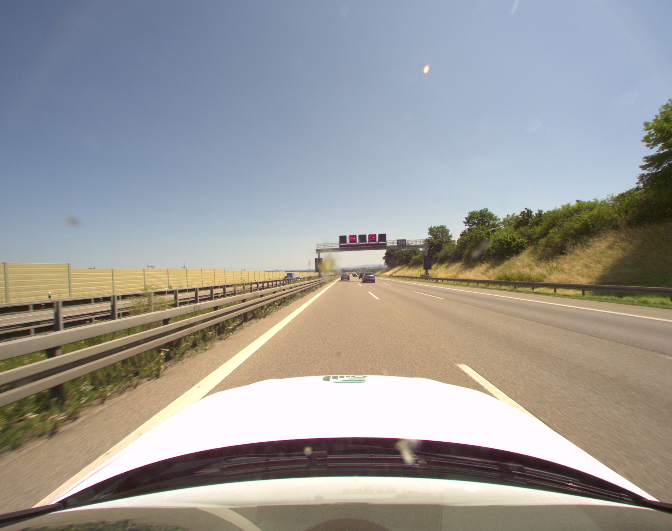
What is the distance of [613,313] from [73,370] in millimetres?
13792

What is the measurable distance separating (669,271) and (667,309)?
8078 mm

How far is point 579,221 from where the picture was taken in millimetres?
24771

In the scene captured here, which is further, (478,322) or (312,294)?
(312,294)

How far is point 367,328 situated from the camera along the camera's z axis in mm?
7270

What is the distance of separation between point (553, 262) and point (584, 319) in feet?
60.1

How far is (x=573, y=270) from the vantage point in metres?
20.7

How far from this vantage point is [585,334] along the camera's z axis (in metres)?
6.12

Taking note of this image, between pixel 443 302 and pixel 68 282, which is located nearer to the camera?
pixel 443 302

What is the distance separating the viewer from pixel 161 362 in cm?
427

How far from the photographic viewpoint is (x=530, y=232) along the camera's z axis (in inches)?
1276

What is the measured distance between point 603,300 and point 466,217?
1655 inches

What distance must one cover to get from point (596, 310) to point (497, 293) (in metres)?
8.55

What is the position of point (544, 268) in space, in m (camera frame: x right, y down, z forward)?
(18.51, 0.29, 23.69)

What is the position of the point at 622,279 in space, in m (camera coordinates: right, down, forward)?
(17.26, 0.82, 16.02)

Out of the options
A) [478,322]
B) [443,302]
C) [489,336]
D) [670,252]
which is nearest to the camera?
[489,336]

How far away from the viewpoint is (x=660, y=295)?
12.3 meters

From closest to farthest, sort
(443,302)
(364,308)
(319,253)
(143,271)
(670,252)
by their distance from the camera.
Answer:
1. (364,308)
2. (443,302)
3. (670,252)
4. (143,271)
5. (319,253)

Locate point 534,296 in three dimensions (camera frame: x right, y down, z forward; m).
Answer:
(11.16, 1.74, 14.98)

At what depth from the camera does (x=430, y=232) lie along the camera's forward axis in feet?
251

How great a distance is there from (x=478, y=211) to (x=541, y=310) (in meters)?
46.1

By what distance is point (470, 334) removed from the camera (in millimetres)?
6374

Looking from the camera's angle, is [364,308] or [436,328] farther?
[364,308]
